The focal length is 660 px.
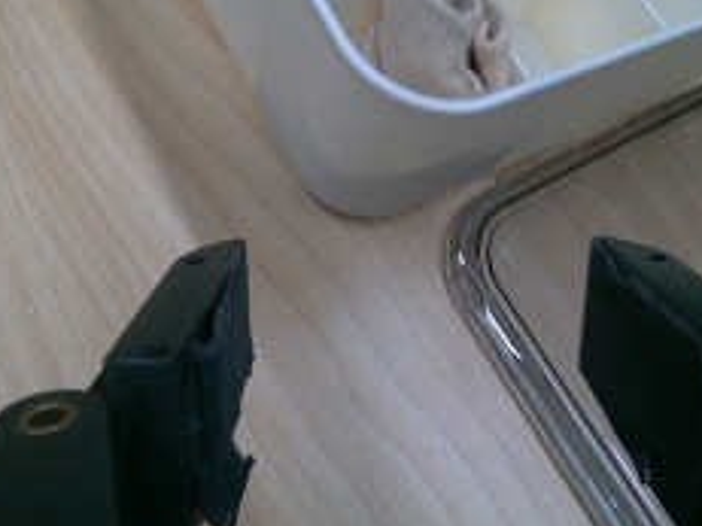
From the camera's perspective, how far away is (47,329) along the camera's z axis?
0.184 m

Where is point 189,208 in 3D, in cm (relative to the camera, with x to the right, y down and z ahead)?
(-5.0, -1.7, 20.7)

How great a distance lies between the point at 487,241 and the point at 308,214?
0.202 ft

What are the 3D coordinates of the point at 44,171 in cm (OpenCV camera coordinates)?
(-9.2, -2.8, 19.9)

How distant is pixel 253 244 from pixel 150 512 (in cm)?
13.8

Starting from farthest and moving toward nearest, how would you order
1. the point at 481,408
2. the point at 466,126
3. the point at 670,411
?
the point at 481,408, the point at 466,126, the point at 670,411

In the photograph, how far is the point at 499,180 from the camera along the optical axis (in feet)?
0.772

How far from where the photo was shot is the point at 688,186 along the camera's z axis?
26.1cm

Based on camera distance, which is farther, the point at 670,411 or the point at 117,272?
the point at 117,272

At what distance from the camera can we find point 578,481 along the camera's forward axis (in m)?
0.205

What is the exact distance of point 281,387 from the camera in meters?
0.194

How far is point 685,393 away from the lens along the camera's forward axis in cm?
7.5

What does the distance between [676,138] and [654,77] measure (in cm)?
6.8

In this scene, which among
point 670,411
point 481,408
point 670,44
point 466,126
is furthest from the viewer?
point 481,408

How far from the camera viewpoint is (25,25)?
0.215 m

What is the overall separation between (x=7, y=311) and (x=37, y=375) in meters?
0.020

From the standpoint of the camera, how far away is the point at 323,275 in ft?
0.689

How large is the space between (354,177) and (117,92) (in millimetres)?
87

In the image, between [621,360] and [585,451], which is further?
[585,451]

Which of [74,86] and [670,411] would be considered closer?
[670,411]

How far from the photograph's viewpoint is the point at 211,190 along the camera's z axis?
21.1cm

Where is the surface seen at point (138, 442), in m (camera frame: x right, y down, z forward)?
(-0.023, 0.019, 0.071)

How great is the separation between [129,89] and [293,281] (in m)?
0.084
